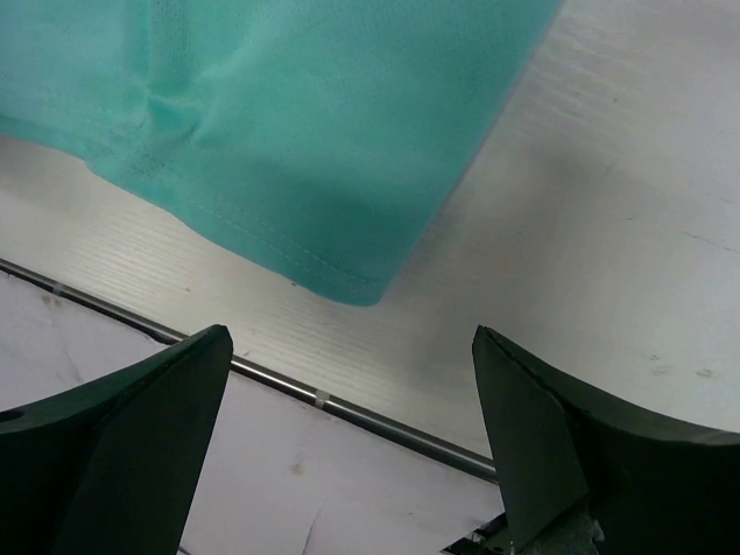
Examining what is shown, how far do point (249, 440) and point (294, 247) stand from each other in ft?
0.593

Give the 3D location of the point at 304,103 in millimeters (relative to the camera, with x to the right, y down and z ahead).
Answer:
(-21, -56, 147)

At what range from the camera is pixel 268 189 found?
161 millimetres

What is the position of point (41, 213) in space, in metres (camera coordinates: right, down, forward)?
(-0.160, -0.031, 0.221)

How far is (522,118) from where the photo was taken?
13.8 centimetres

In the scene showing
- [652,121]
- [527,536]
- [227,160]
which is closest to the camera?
[527,536]

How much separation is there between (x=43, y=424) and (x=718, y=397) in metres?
0.221

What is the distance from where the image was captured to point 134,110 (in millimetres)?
164

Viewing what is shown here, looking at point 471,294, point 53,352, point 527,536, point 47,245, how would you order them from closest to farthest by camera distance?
point 527,536
point 471,294
point 47,245
point 53,352

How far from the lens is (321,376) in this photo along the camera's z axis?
9.40 inches

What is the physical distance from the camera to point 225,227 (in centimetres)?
16.7

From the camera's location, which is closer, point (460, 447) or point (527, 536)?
point (527, 536)

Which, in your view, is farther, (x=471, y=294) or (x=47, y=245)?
(x=47, y=245)

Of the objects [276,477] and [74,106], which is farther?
[276,477]

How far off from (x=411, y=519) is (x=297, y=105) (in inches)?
10.82

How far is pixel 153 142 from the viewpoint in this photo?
0.161 m

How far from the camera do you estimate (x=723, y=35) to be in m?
0.114

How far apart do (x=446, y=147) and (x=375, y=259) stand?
1.85 inches

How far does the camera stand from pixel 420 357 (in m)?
0.211

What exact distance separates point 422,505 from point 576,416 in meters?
0.243

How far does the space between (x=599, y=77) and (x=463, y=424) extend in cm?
17.0

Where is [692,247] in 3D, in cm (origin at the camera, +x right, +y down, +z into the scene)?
(10.5, -1.0, 14.7)

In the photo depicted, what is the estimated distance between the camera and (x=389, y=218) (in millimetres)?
158
